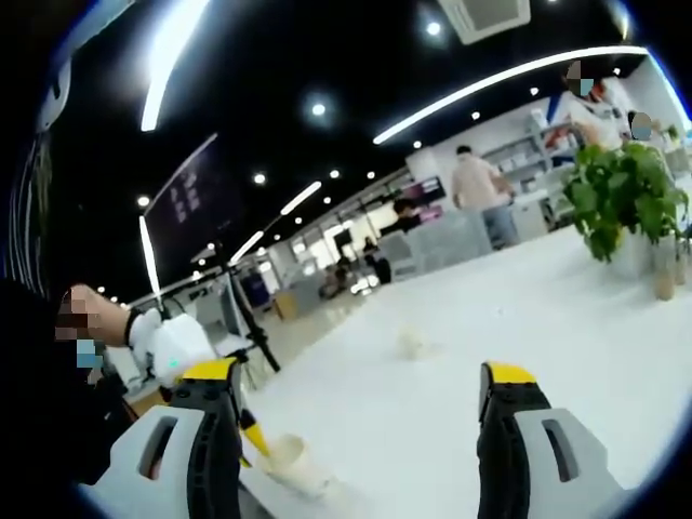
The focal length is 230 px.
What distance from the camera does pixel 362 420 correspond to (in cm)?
35.3

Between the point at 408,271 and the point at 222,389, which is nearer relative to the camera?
the point at 222,389

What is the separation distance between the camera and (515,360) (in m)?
0.31

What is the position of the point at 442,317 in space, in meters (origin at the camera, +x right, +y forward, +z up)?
(0.252, 0.637, -0.161)

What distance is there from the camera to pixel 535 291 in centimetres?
47.5

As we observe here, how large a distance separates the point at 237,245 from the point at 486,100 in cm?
651.4

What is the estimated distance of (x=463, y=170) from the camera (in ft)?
7.29

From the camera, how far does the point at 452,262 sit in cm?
115.0

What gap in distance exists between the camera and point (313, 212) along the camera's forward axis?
5.58 m

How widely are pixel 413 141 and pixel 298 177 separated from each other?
8.505 ft

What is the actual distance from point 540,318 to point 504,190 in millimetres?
2316

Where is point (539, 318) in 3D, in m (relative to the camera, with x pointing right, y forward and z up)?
(0.392, 0.372, -0.120)

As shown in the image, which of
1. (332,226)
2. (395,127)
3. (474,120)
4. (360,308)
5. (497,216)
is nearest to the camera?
(360,308)

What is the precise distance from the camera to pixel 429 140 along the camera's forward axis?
14.775ft

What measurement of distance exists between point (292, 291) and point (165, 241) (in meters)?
4.62

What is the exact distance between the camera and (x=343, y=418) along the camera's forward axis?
376 millimetres

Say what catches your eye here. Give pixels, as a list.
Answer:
- potted green plant [627, 196]
- tripod [243, 315]

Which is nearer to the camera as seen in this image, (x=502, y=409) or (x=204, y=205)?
(x=502, y=409)
